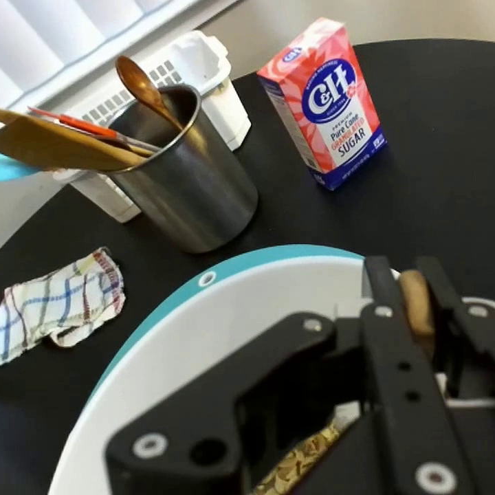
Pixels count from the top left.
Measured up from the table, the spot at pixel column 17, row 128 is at 264 millimeters.
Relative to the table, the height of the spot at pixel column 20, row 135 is 257 millimeters.
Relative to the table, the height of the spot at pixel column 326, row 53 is 158 millimeters.
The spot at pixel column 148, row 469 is 349 millimeters above the table.
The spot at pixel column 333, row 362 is 312 millimeters above the table.
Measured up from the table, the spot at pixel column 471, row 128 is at 0 millimeters.
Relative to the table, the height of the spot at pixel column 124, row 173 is 160 millimeters.
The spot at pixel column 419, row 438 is 334 millimeters above the table.
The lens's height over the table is 416 millimeters.
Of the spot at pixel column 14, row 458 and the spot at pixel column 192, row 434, the spot at pixel column 14, row 458 is lower.
